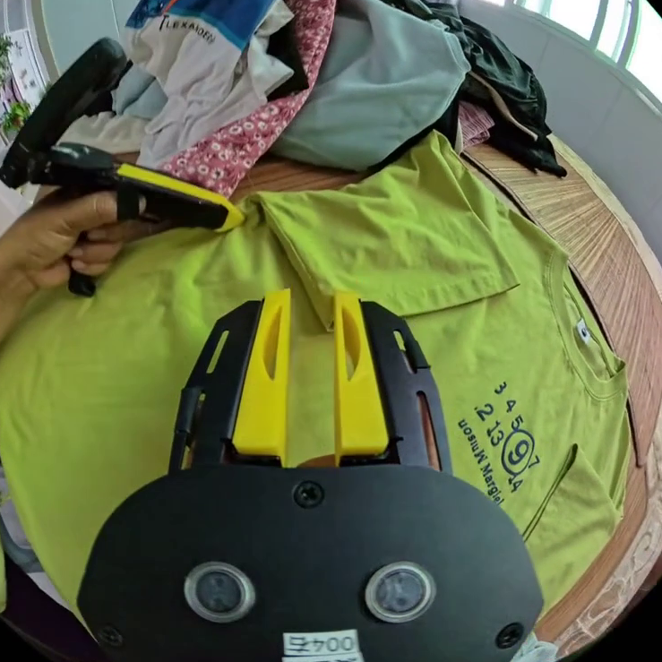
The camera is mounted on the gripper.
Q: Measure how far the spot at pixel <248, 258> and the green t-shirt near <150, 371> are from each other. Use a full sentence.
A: The real-world distance between the spot at pixel <248, 258> and the green t-shirt near <150, 371> is approximately 14.2 cm.
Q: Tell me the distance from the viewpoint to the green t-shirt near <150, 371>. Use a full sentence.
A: Along the camera's viewing axis, the green t-shirt near <150, 371> is 18.3 cm out.
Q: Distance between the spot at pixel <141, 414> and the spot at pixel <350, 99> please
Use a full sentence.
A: The actual distance between the spot at pixel <141, 414> and the spot at pixel <350, 99> is close to 43.4 cm.
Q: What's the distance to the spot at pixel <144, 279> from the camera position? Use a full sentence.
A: The distance between the lens and the spot at pixel <144, 279> is 21.0 cm.
